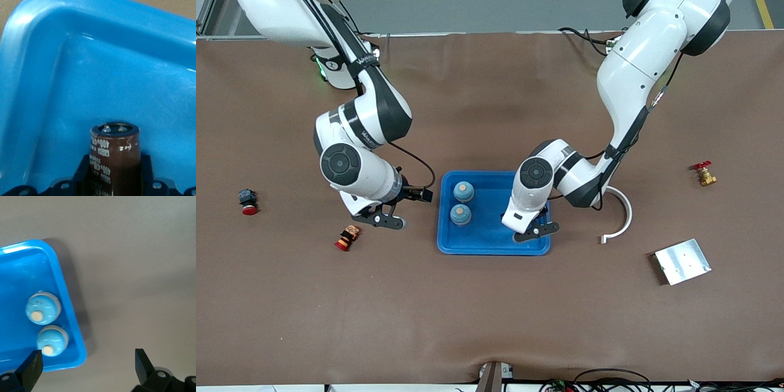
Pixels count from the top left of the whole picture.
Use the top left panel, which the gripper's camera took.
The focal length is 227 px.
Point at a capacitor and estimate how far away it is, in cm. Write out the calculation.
Position in the image: (113, 173)
Edge pixels: (91, 175), (140, 174)
Apparent span = sqrt((140 - 91)^2 + (175 - 174)^2) = 49 px
Real span: about 3.0 cm
Distance from the camera = focal length * real span / apparent span = 227 * 3.0 / 49 = 13.9 cm
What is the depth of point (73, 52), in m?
0.147
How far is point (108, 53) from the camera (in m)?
0.148
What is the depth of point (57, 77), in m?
0.149
